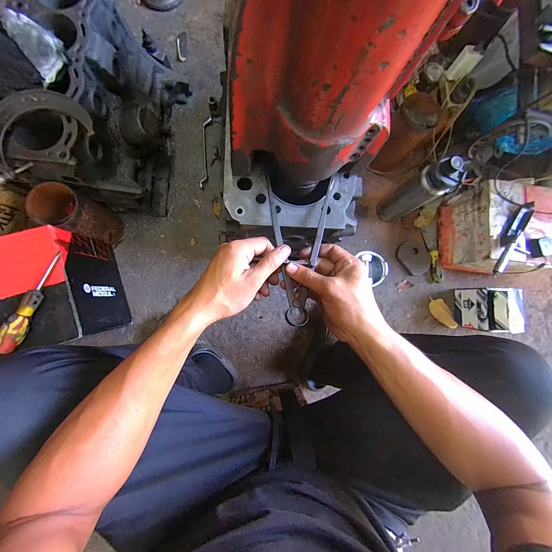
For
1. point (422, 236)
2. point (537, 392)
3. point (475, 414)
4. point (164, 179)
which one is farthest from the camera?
point (422, 236)

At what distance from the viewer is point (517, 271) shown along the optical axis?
65.7 centimetres

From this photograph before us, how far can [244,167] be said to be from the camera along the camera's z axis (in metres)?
0.310

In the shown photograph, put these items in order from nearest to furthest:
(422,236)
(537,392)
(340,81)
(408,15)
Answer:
1. (408,15)
2. (340,81)
3. (537,392)
4. (422,236)

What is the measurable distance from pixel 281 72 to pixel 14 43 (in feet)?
1.863

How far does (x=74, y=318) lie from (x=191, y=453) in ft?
1.124

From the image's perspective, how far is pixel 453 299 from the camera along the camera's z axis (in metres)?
0.769

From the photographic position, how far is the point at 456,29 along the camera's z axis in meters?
0.201

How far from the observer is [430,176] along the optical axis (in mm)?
546

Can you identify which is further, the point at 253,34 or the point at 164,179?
the point at 164,179

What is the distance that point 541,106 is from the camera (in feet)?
1.556

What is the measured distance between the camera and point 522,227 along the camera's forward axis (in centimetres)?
60.4

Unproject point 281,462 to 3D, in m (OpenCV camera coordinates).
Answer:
(0.008, 0.254, 0.323)

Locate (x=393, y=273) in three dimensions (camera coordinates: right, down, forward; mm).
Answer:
(372, -8, 749)

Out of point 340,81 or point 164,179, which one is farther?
point 164,179

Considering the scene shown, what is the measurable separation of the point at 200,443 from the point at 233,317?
0.382 meters

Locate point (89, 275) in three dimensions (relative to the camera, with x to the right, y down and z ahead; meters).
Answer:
(-0.420, -0.001, 0.530)

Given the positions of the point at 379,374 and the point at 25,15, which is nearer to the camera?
the point at 379,374

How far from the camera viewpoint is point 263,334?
2.304 ft

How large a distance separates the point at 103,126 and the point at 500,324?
3.532 ft

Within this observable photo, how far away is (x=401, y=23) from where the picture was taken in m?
0.122

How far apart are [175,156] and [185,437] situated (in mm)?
727

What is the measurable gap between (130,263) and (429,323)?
0.929 m
